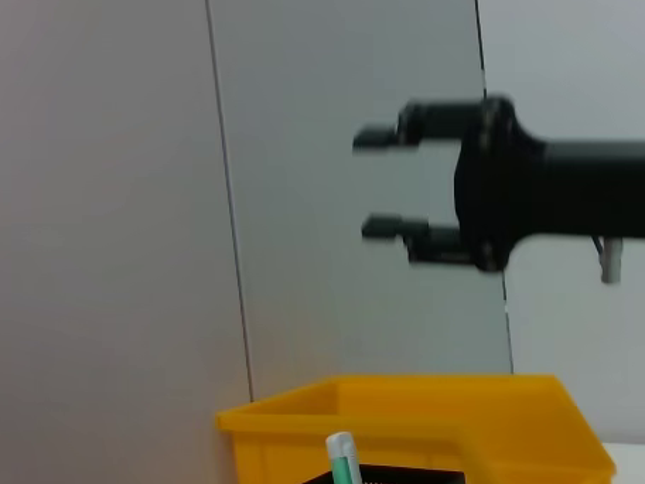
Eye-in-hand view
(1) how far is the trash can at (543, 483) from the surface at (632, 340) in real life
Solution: 12.9 in
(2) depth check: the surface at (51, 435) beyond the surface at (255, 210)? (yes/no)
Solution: no
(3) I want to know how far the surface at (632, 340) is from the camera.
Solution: 33.0 in
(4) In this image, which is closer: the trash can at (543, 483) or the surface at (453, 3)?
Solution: the trash can at (543, 483)
